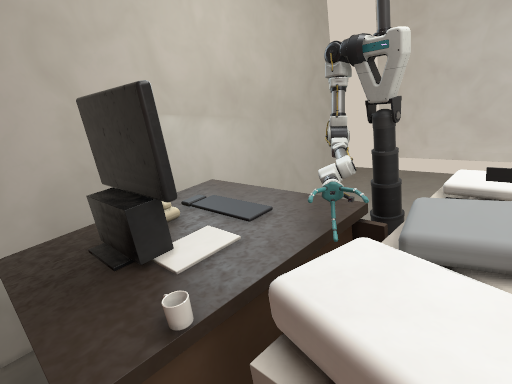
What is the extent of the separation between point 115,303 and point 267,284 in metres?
0.470

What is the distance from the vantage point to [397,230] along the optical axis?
3.600 ft

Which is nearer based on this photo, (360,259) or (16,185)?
(360,259)

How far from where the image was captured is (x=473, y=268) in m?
0.821

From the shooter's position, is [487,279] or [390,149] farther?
[390,149]

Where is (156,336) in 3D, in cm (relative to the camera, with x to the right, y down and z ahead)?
(-25.3, 36.8, 82.8)

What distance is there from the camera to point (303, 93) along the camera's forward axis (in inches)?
139.14

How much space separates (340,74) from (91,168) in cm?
163.7

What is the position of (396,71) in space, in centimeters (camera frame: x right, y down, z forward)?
(58.3, -50.0, 134.9)

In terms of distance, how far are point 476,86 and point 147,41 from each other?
378.3 centimetres

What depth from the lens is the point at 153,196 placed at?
3.792 feet

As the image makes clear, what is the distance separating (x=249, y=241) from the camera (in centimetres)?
125.6

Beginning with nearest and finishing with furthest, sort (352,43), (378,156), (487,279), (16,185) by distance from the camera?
(487,279), (352,43), (378,156), (16,185)

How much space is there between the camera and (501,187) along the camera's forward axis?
46.47 inches

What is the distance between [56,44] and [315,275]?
6.757 ft

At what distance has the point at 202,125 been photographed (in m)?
2.680

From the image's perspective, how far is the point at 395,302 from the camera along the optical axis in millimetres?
581

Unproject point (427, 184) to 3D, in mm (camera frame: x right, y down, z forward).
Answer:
(1922, -84, 3644)

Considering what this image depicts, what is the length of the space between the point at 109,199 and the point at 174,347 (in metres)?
0.693

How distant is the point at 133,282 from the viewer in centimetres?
109.8

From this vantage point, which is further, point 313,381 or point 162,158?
point 162,158

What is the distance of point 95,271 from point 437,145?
14.882ft

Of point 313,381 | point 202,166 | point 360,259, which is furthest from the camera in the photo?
point 202,166
